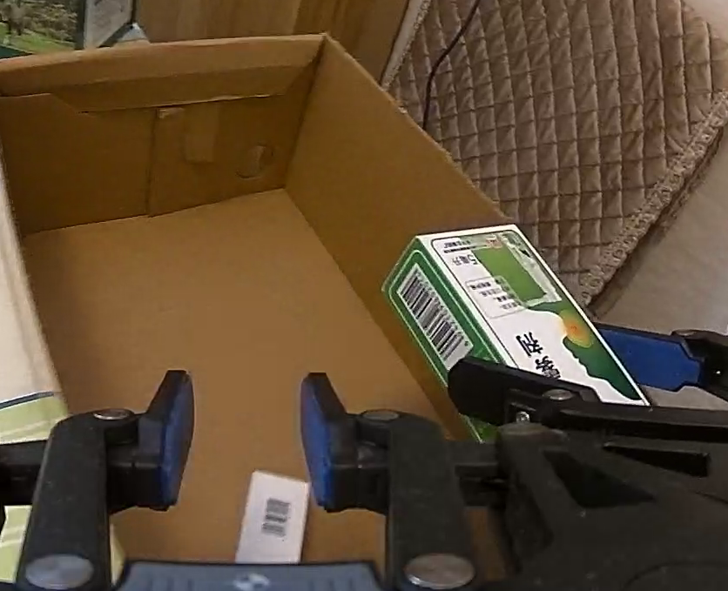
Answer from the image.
* **nearer item, the small barcoded packet near [277, 517] vs the spot at [326, 473]:** spot at [326, 473]
* **depth reading for the spot at [231, 380] (meters):** 0.358
* **depth of the spot at [551, 332] (meters):** 0.219
